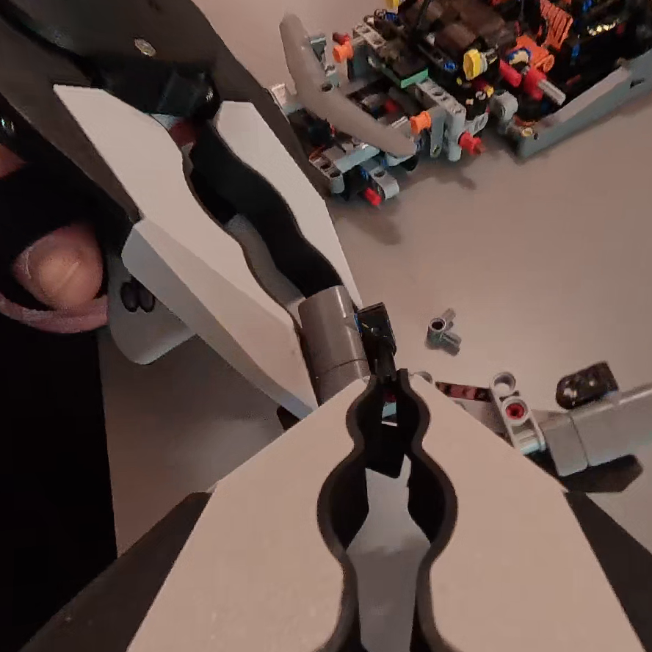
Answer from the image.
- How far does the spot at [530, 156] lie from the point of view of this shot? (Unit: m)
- 0.313 m
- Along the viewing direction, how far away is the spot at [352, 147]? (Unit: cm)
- 30.7 cm
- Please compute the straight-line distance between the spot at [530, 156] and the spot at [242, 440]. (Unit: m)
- 0.205 m
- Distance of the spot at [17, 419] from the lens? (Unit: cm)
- 25.5 cm
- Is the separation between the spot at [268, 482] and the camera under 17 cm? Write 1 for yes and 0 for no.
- 1
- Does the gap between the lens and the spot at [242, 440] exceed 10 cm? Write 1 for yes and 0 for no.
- 1
